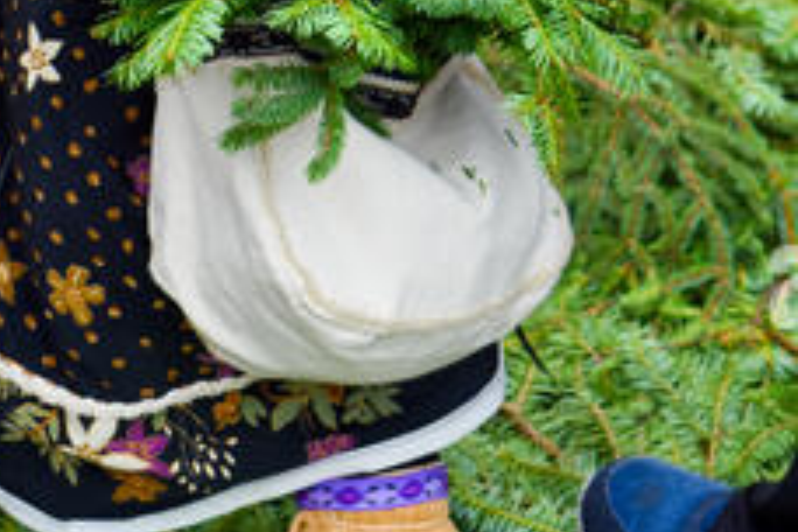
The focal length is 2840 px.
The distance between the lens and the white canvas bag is 1.5 m.
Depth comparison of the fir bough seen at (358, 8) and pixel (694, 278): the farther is pixel (694, 278).
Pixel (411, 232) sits 1.5 m from the camera.
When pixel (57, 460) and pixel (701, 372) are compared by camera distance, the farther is pixel (701, 372).
